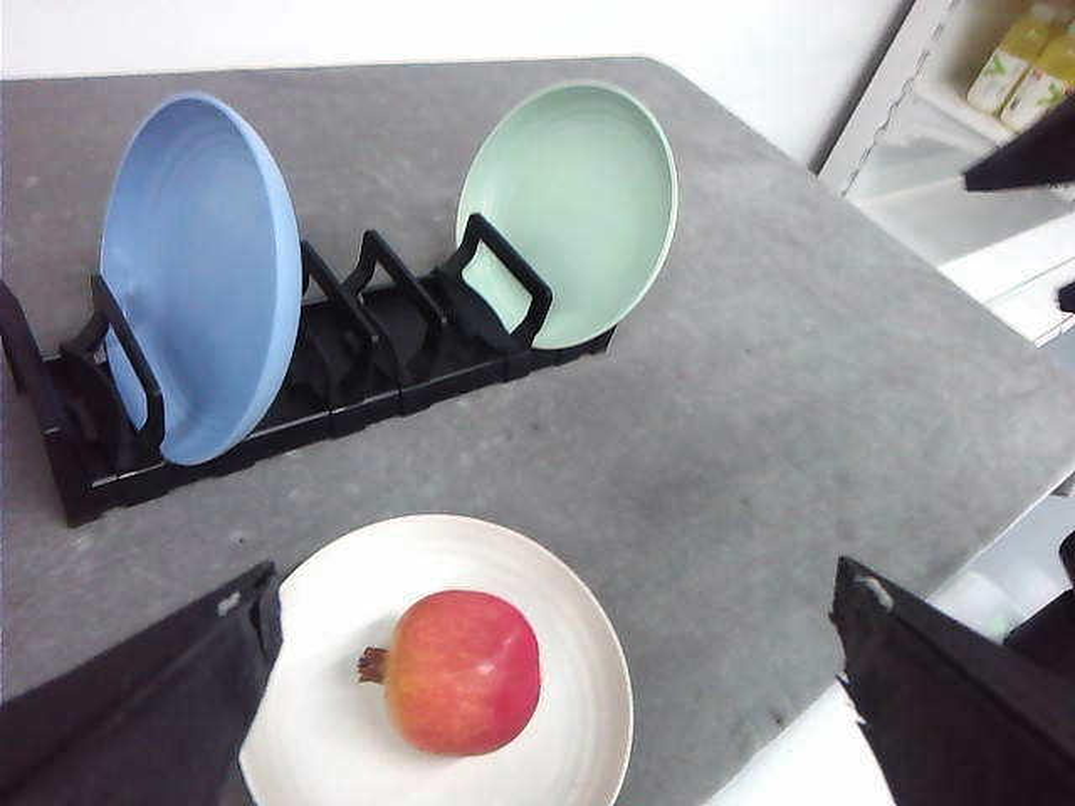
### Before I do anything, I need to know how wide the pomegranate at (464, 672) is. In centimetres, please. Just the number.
8.0

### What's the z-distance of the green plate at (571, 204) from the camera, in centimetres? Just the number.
60.8

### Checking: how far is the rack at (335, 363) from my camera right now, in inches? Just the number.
20.8

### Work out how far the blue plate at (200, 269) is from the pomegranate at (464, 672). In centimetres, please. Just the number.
28.8

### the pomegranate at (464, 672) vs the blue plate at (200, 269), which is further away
blue plate

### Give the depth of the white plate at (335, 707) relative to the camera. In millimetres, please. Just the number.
392

